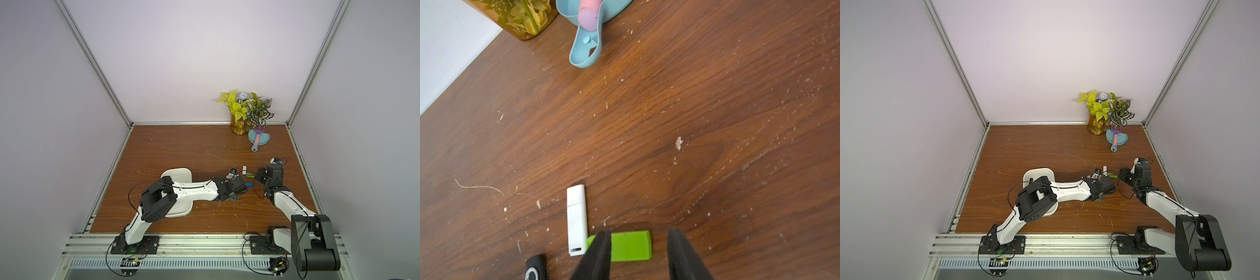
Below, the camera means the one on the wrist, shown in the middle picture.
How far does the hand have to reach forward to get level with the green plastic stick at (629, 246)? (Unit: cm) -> 3.3 cm
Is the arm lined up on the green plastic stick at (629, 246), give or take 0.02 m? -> no
